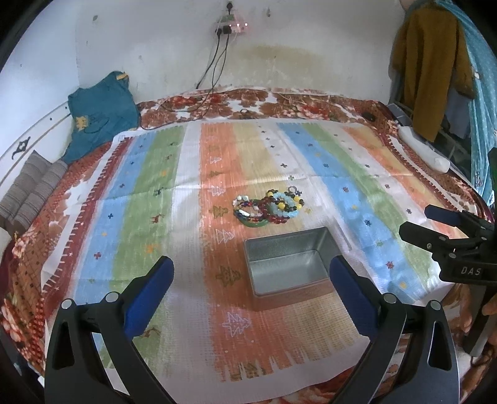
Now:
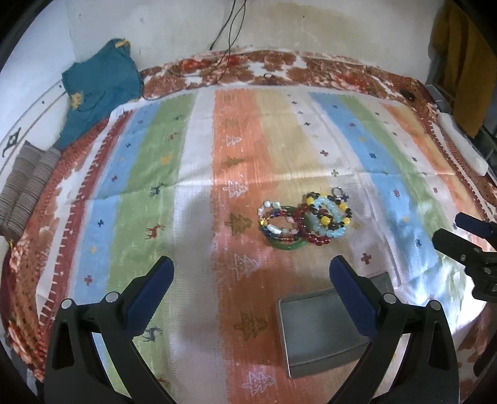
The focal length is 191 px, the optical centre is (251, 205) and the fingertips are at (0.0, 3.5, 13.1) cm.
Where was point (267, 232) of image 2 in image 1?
[239, 214]
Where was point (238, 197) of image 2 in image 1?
[219, 195]
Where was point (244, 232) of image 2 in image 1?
[223, 216]
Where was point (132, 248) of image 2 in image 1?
[139, 230]
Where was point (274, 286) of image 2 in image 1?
[245, 249]
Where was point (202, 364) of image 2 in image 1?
[190, 308]
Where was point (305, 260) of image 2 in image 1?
[268, 234]
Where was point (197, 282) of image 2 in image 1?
[188, 247]
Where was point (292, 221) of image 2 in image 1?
[258, 209]
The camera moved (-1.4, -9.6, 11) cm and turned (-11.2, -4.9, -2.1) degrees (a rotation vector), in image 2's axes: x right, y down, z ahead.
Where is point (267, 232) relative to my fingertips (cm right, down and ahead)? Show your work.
In image 1: (239, 214)
Lens distortion: small
With the camera's turn undone = (239, 214) rotated by (11.2, 4.9, 2.1) degrees = (256, 176)
Shift in y = 176 - 232 = -56 px
Pixels from centre = 176 - 205 = -29 px
Depth = (focal length * move down - pixels from centre * move ahead) / shift = (191 * (-9.6) - (-29) * 11) / (-56) = (-1833.6 - (-319)) / (-56) = -1514.6 / (-56) = 27.0 cm
Right of the camera = (x - centre x) * depth / focal length = (267 - 251) * 27.0 / 191 = 2.3 cm
Down from the camera = (y - centre y) * depth / focal length = (232 - 205) * 27.0 / 191 = 3.8 cm
Offset = (right, down, depth) - fingertips = (2.3, 3.8, 27.0) - (0.0, 3.5, 13.1) = (2.3, 0.3, 13.9) cm
Would the fingertips close on that exact spot? no
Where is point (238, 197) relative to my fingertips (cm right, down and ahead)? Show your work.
In image 1: (219, 195)
Lens distortion: small
With the camera's turn undone = (219, 195) rotated by (11.2, 4.9, 2.1) degrees = (236, 156)
Shift in y = 156 - 197 = -41 px
Pixels from centre = 156 - 205 = -49 px
Depth = (focal length * move down - pixels from centre * move ahead) / shift = (191 * (-9.6) - (-49) * 11) / (-41) = (-1833.6 - (-539)) / (-41) = -1294.6 / (-41) = 31.6 cm
Right of the camera = (x - centre x) * depth / focal length = (238 - 251) * 31.6 / 191 = -2.2 cm
Down from the camera = (y - centre y) * depth / focal length = (197 - 205) * 31.6 / 191 = -1.3 cm
Offset = (right, down, depth) - fingertips = (-2.2, -1.3, 31.6) - (0.0, 3.5, 13.1) = (-2.2, -4.8, 18.5) cm
Would the fingertips close on that exact spot? no
